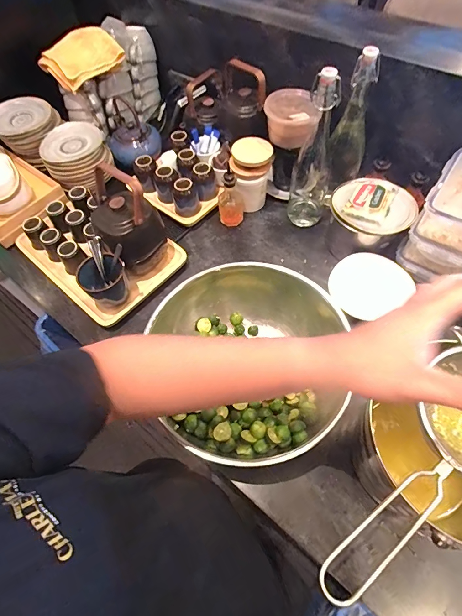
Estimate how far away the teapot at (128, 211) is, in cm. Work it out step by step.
Endpoints: (96, 167), (157, 263)
Actual size ≈ 22.0 cm
Size in the image = √((157 - 96)² + (263 - 167)²) = 114 px
Focal length ≈ 340 px
Distance = focal length × actual size / size in the image = 340 × 22.0 / 114 = 65.6 cm
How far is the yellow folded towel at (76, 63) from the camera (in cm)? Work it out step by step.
Endpoints: (55, 79), (112, 36)
Actual size ≈ 17.5 cm
Size in the image = √((112 - 55)² + (79 - 36)²) = 71 px
Distance = focal length × actual size / size in the image = 340 × 17.5 / 71 = 83.8 cm
